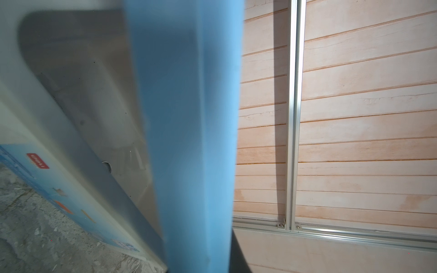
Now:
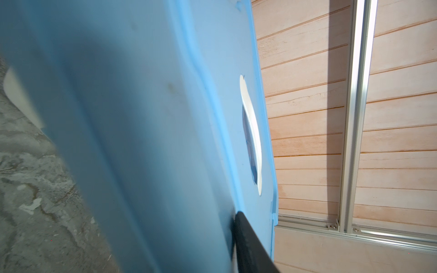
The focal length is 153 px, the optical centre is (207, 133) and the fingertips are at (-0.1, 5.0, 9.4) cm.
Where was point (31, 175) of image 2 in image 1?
out of view
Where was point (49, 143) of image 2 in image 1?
out of view
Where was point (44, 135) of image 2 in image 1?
out of view
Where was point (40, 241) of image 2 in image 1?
out of view
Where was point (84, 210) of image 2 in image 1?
[27, 222]
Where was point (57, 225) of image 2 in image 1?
out of view
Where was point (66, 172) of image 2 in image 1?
[8, 185]
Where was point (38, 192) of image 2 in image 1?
out of view
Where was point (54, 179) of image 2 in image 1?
out of view
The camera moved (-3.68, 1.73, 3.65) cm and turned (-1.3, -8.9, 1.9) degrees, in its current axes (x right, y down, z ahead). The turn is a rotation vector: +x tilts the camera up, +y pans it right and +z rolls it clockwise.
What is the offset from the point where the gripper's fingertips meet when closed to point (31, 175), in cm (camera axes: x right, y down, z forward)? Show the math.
Match in image 1: out of view, so can't triangulate
Depth ≈ 14.4 cm
Right of the camera ≈ -16.7 cm
Down from the camera ≈ 3.7 cm
Offset = (right, down, depth) - fingertips = (-16.7, 3.7, 14.4) - (-0.1, 5.0, 9.4) = (-16.6, -1.3, 5.0) cm
Between the fingers? no
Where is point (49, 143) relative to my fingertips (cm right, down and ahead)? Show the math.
Match in image 1: out of view, so can't triangulate
Depth ≈ 15.8 cm
Right of the camera = (x - centre x) × depth / focal length = (49 - 207) × 15.8 / 153 = -16.3 cm
Down from the camera = (y - centre y) × depth / focal length = (143 - 133) × 15.8 / 153 = 1.0 cm
Offset = (right, down, depth) - fingertips = (-16.3, 1.0, 15.8) - (-0.1, 5.0, 9.4) = (-16.2, -4.0, 6.4) cm
Between the fingers? no
